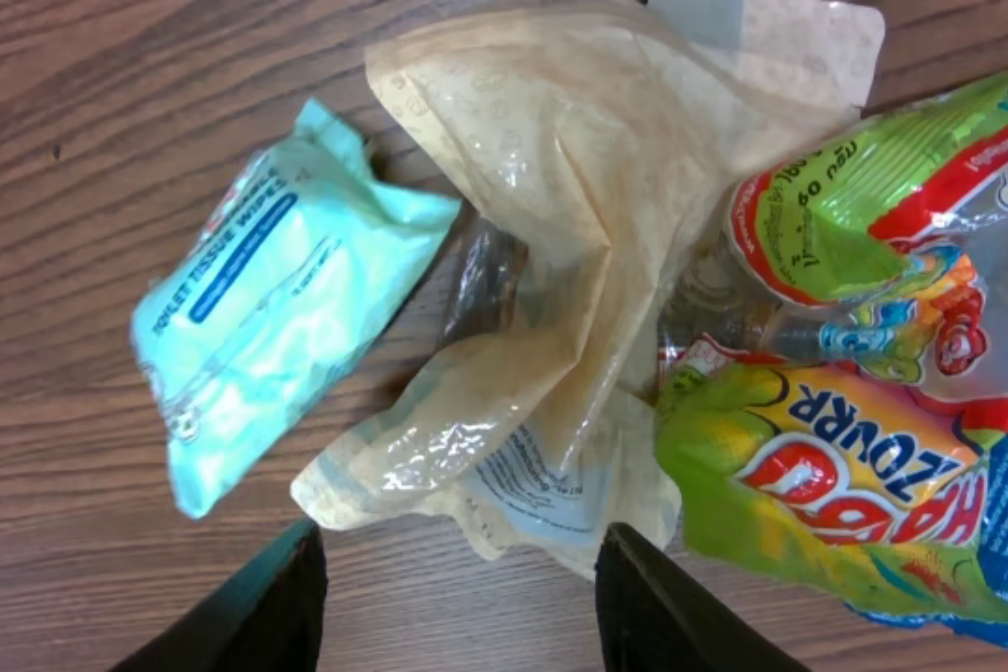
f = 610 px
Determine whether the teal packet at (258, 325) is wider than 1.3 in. Yes.
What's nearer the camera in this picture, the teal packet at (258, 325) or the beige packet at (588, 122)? The beige packet is nearer the lens.
